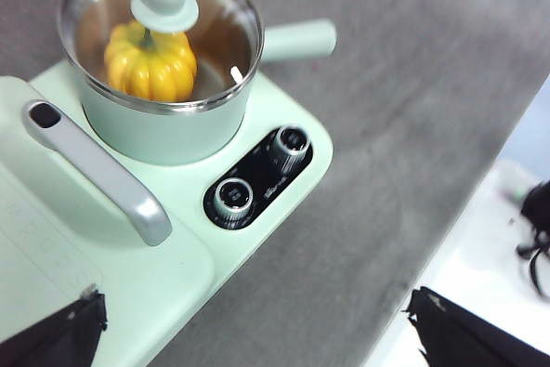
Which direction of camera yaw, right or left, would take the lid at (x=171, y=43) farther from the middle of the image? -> right
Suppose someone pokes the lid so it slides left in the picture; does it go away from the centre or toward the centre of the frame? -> away from the centre
